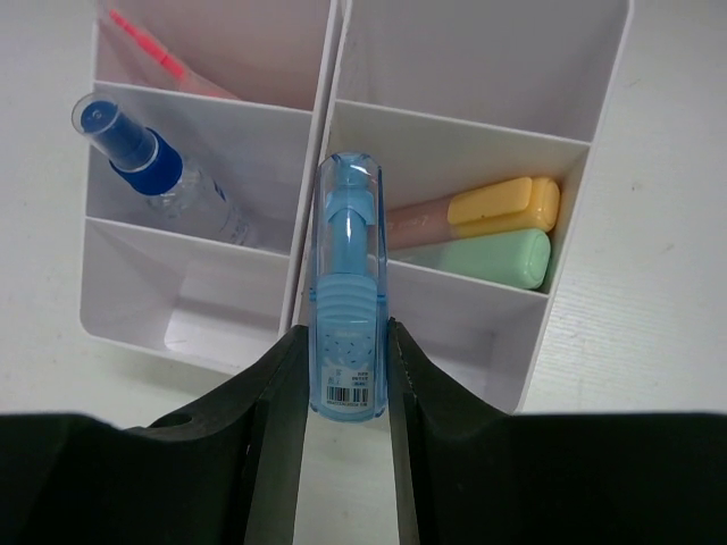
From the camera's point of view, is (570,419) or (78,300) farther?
(78,300)

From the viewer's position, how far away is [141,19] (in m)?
0.185

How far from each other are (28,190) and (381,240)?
0.285 metres

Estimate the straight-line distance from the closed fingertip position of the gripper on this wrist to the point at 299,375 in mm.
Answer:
43

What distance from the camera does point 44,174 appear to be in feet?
0.992

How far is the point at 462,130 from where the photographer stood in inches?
6.33

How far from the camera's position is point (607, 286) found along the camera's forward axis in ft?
0.821

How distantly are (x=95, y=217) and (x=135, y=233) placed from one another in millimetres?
19

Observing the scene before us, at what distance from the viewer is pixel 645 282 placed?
0.818ft

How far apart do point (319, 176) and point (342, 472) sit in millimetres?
162

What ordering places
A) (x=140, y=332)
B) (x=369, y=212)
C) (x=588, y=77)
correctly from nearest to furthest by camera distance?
(x=369, y=212) < (x=588, y=77) < (x=140, y=332)

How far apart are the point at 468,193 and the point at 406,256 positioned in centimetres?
4.6

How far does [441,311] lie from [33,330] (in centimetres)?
24.5

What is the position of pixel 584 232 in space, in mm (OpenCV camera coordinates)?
(128, -25, 261)

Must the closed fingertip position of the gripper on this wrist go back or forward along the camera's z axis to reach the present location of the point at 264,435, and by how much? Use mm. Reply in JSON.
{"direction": "back", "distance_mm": 76}

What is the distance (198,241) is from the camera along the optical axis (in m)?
0.178

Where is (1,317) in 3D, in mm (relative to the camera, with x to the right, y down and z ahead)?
(-226, 26, 275)

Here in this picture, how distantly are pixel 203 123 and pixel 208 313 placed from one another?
0.120 metres

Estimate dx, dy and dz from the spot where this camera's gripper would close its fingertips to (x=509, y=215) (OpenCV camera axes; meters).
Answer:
(0.060, -0.043, 0.024)

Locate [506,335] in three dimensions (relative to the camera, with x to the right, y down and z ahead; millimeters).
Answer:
(66, 28, 210)

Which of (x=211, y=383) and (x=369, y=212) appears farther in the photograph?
(x=211, y=383)

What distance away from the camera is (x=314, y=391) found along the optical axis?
132mm

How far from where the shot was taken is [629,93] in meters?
0.284

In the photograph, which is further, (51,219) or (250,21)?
(51,219)

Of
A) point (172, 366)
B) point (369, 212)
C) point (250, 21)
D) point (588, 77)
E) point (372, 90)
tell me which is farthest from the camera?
point (172, 366)

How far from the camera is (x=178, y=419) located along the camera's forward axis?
7.4cm

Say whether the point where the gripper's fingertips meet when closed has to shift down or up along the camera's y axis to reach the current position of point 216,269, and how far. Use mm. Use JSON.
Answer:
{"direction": "up", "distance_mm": 22}
